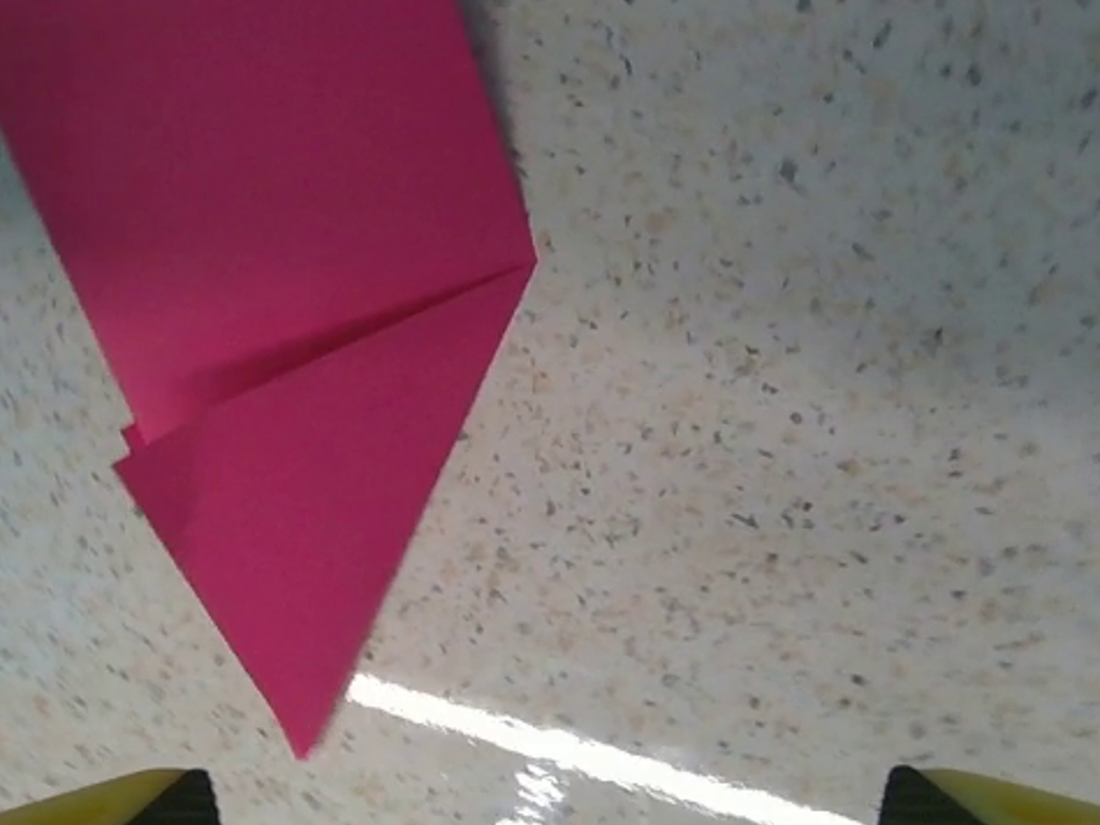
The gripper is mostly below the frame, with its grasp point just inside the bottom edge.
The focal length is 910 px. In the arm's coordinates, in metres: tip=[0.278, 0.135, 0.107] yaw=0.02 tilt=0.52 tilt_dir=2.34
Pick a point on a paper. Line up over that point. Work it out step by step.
Paper: at (237, 98)
Where the gripper would land: (725, 603)
Offset right in the picture ~ -0.093 m
Offset up in the picture ~ 0.104 m
Picture right, in the arm's axes = (cos(yaw), sin(yaw)) = (cos(0.02), sin(0.02)) = (1.000, 0.020)
Picture up, in the arm's axes = (-sin(yaw), cos(yaw)) = (-0.020, 1.000)
Move = offset right * picture right + offset up * picture up = -0.093 * (1.000, 0.020) + 0.104 * (-0.020, 1.000) = (-0.095, 0.102) m
Target = tip + move = (0.278, 0.135) + (-0.095, 0.102) = (0.183, 0.237) m
Length of the move = sqrt((-0.095)**2 + 0.102**2) = 0.139 m
Already lined up (within 0.02 m)? 0.139 >= 0.02, so no
